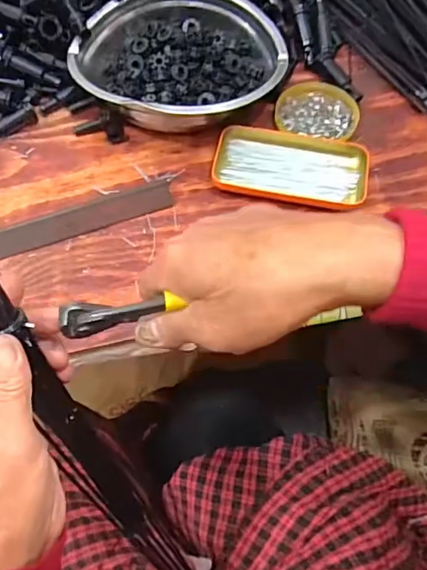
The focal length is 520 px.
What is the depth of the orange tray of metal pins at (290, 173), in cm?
50.8
